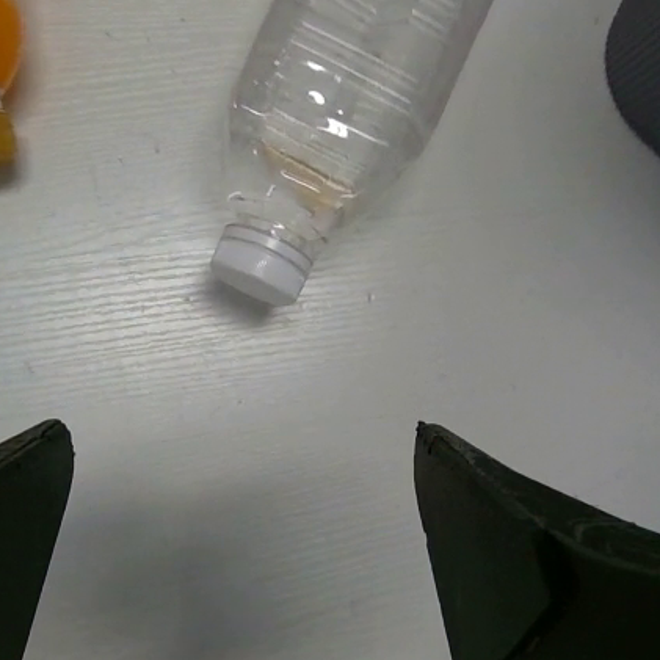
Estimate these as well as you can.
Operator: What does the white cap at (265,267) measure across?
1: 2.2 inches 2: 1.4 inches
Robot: 2
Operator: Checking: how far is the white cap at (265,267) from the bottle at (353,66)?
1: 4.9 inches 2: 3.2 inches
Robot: 2
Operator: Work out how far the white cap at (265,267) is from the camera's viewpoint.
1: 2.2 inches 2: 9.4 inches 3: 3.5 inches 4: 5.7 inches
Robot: 2
